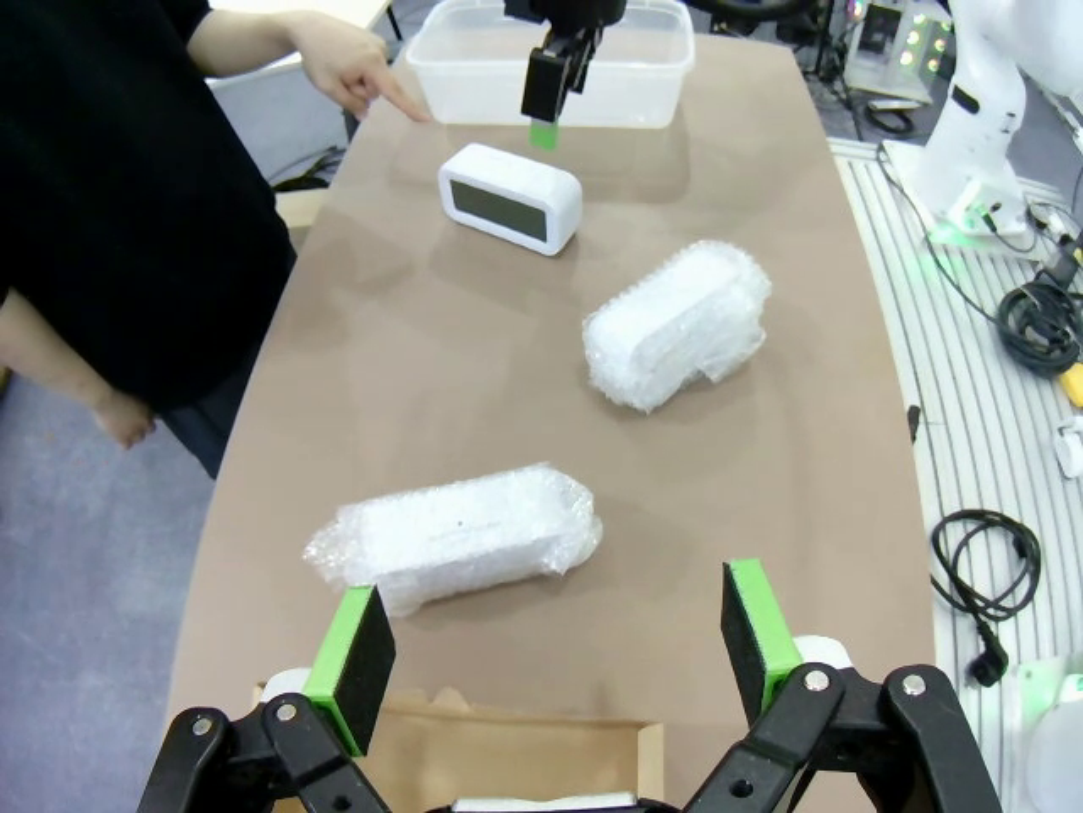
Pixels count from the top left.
Work out how far the roll near <454, 539> is from the camera's viewpoint. Give it in millimeters. Return JSON. Answer: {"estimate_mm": 371}
From this photo, how wide is the roll near <454, 539>, in millimeters? Return JSON. Answer: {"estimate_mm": 72}
Range to the clock near <510, 199>, in millimeters? Return JSON. Answer: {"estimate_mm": 540}
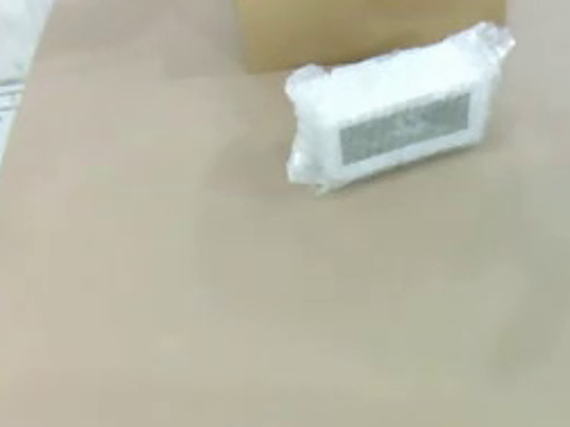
Work out how far the roll near <389, 107> is from the camera's viewpoint. Give it in millimeters. Return JSON. Answer: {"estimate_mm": 604}
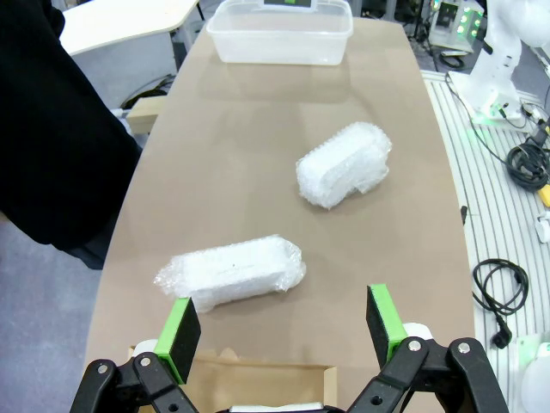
Work out how far the roll near <232, 272> is from the camera's viewpoint. Give it in millimeters. Return JSON. Answer: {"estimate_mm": 372}
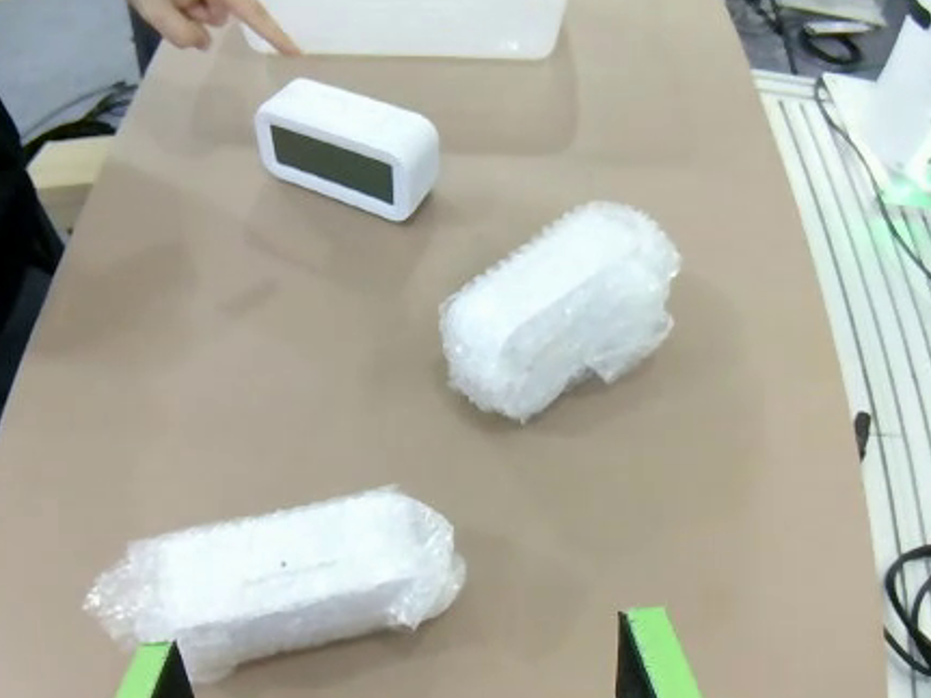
Work out how far the slimmer roll near <275, 582> is from the camera's viewpoint. Give it in millimeters. Return JSON. Answer: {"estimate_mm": 371}
